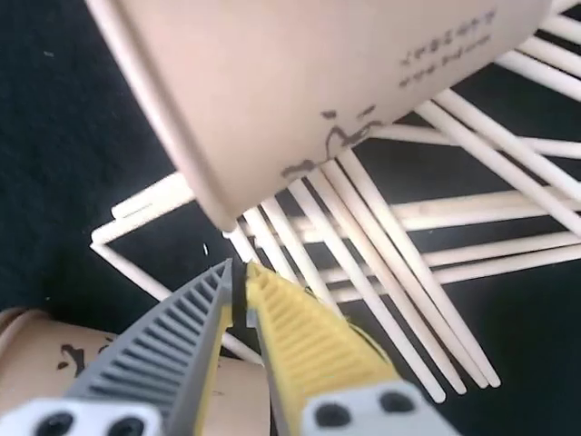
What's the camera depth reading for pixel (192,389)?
The range from the camera to pixel (192,389) is 8.5 centimetres.
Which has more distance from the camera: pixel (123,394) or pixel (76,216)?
Between pixel (123,394) and pixel (76,216), the one that lies farther from the camera is pixel (76,216).
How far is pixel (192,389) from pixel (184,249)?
Pixel (184,249) lies at a distance from pixel (192,389) of about 9.0 centimetres.
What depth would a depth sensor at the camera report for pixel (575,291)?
Pixel (575,291) is at a depth of 17.9 centimetres.
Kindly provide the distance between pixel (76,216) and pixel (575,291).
The 3D distance between pixel (76,216) and pixel (575,291) comes to 21.2 centimetres.
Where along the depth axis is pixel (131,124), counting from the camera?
From the viewpoint of this photo, pixel (131,124) is 15.5 centimetres away.
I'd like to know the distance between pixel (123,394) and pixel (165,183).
Pixel (123,394) and pixel (165,183) are 9.4 centimetres apart.
